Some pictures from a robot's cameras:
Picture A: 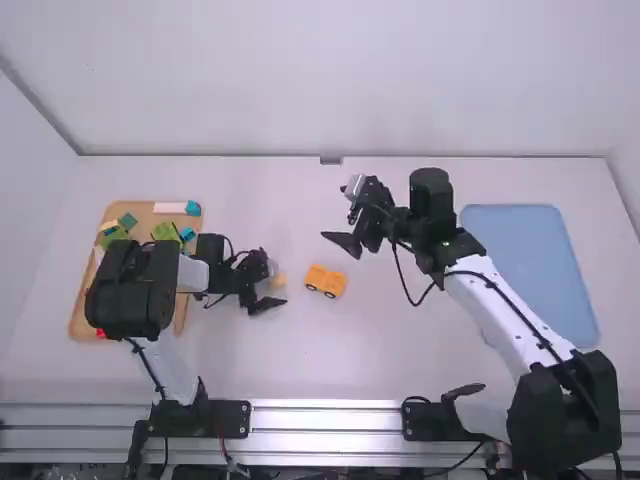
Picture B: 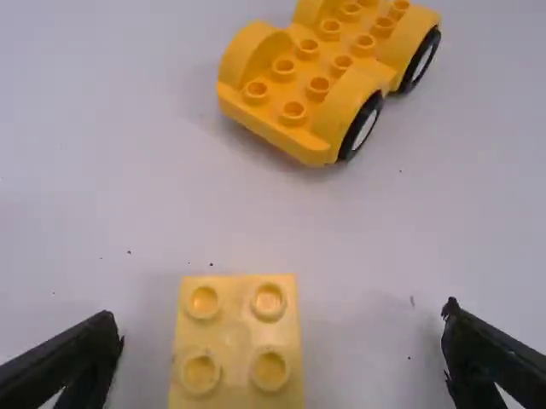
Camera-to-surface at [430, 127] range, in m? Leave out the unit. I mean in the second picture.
0.14
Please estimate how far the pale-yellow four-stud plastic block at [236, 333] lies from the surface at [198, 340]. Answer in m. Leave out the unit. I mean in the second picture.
0.01
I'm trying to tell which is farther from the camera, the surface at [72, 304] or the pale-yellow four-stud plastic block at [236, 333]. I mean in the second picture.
surface at [72, 304]
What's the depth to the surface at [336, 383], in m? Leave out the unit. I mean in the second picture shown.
0.10
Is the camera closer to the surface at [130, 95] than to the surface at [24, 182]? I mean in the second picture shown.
No.
